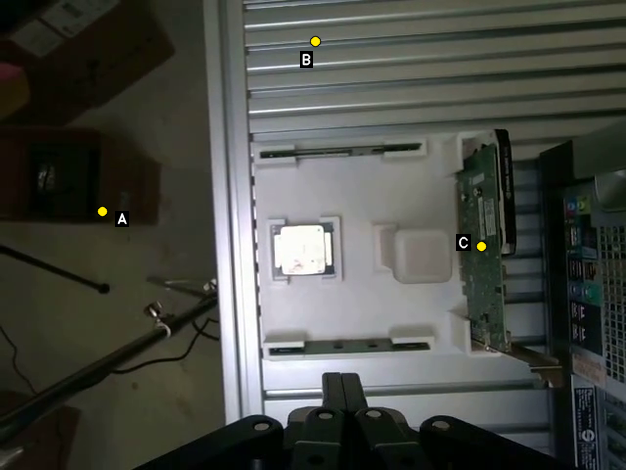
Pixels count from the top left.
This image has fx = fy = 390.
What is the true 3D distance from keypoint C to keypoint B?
around 23.4 cm
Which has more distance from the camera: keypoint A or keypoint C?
keypoint A
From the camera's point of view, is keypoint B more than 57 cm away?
no
